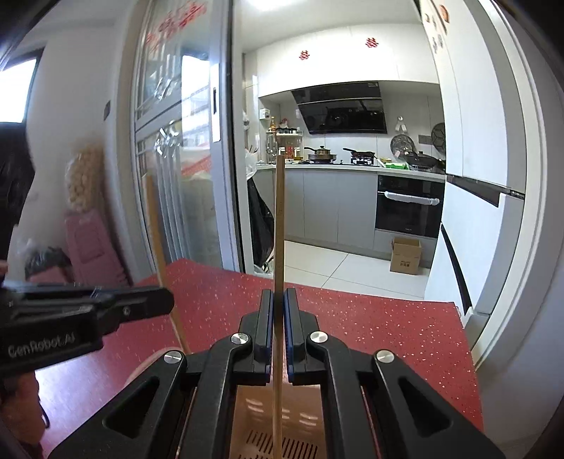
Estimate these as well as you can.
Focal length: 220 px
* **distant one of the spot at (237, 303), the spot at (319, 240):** The spot at (319, 240).
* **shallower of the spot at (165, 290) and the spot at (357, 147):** The spot at (165, 290).
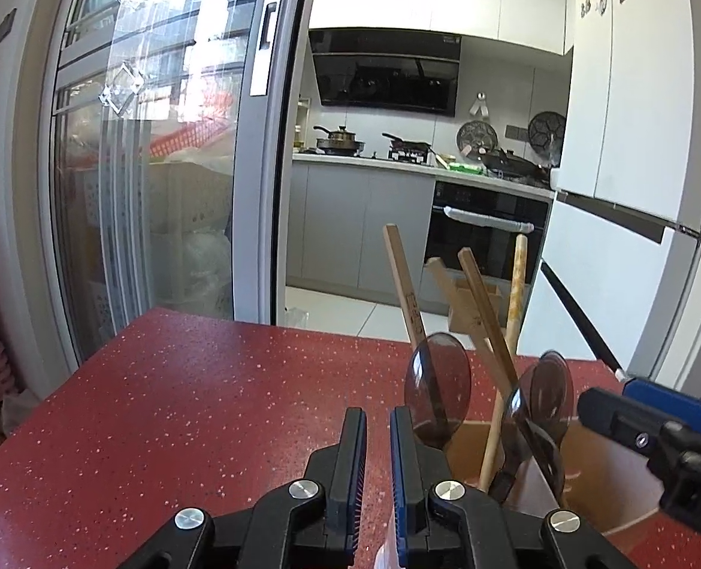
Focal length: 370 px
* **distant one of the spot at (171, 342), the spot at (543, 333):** The spot at (543, 333).
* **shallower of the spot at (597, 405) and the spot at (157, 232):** The spot at (597, 405).
